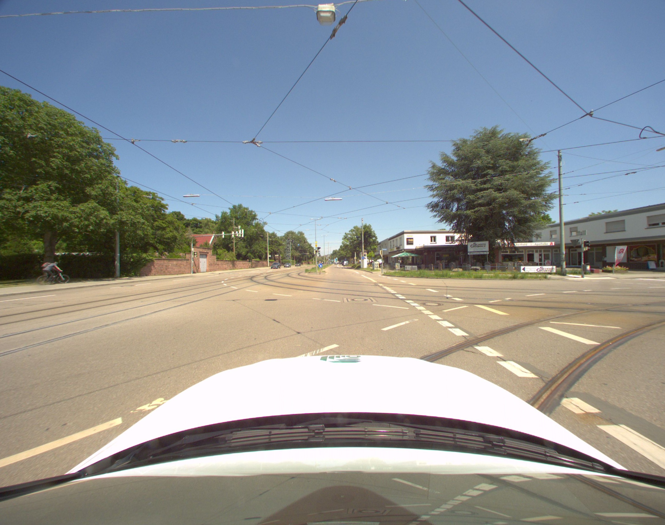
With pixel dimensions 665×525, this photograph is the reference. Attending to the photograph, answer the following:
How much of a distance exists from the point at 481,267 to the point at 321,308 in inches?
1087

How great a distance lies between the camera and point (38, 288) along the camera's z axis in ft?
49.0

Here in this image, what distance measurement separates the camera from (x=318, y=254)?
34.8m

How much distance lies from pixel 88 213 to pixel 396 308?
2468 centimetres

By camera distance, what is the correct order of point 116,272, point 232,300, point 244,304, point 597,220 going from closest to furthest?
point 244,304 < point 232,300 < point 116,272 < point 597,220

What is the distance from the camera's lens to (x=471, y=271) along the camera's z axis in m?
27.4

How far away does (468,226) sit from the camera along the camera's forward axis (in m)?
29.8

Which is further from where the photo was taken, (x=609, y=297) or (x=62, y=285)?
(x=62, y=285)

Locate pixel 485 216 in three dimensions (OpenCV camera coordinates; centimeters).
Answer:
(1934, -575, 3235)

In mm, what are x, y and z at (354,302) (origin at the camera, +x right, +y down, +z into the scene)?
(612, 1461, 8899)

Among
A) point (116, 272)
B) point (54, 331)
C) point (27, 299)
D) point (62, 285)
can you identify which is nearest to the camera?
point (54, 331)

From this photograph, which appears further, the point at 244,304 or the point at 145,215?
the point at 145,215

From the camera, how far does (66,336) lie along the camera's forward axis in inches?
201

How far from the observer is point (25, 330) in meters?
5.58

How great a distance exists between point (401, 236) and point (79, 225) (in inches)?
1674

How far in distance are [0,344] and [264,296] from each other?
22.7 feet

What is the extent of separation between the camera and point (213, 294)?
12021mm

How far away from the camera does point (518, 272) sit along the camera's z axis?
24646mm

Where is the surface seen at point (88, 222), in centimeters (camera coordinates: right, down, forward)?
(-1898, -293, 1896)

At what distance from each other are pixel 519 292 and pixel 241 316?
473 inches

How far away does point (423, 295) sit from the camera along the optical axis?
10.9 m

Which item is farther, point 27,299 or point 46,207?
point 46,207

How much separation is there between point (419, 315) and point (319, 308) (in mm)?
2963
